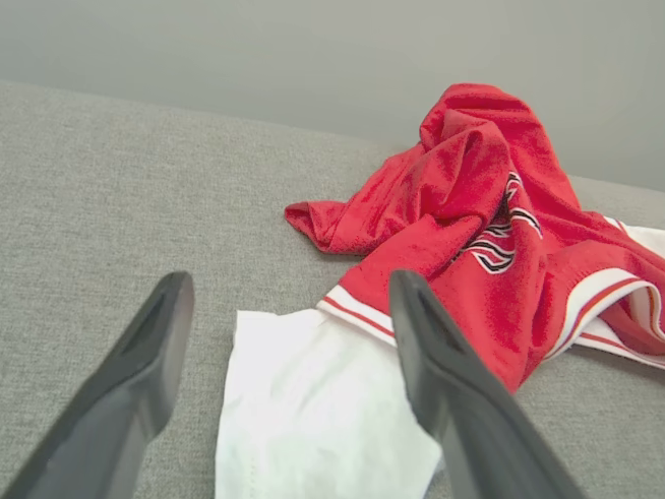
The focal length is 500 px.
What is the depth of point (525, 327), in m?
0.218
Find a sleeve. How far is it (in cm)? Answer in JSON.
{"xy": [312, 453], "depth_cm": 17.3}
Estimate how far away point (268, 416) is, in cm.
18.4
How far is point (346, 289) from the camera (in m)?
0.241
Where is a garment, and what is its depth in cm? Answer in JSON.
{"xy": [485, 230], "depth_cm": 28.7}
